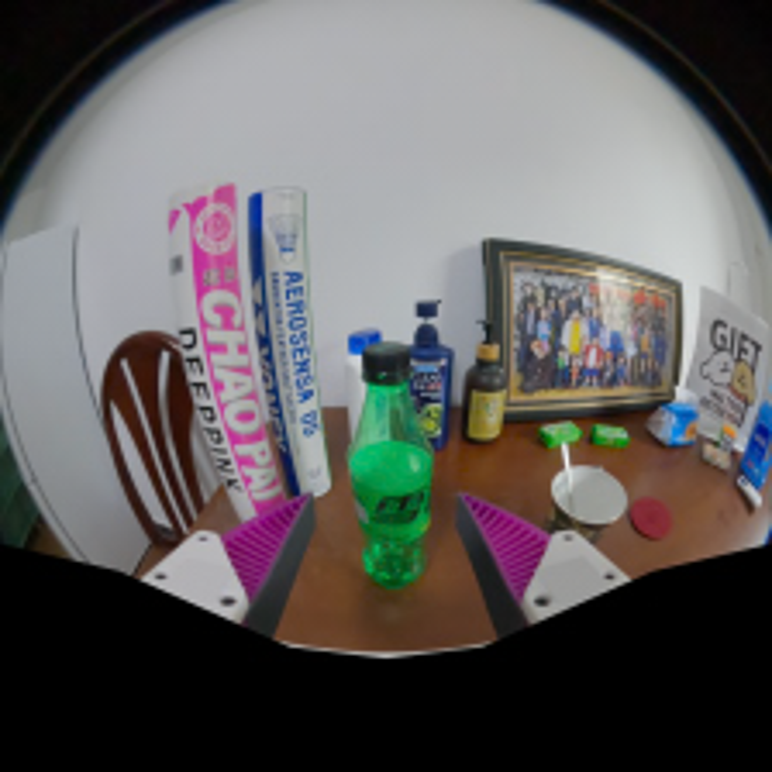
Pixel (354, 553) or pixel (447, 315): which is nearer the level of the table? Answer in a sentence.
The one that's lower is pixel (354, 553).
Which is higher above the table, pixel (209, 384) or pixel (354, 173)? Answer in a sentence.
The one that's higher is pixel (354, 173).
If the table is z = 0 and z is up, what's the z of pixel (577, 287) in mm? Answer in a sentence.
Pixel (577, 287) is 274 millimetres above the table.
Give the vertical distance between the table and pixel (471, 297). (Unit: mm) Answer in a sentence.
Relative to the table, the height of pixel (471, 297) is 237 millimetres.
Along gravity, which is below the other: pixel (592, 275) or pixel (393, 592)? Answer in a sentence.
Of pixel (592, 275) and pixel (393, 592), pixel (393, 592) is lower.
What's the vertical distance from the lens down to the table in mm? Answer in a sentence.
The lens's height over the table is 299 millimetres.
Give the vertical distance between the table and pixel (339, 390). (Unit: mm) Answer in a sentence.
Pixel (339, 390) is 43 millimetres above the table.
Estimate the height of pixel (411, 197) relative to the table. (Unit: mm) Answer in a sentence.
Pixel (411, 197) is 440 millimetres above the table.
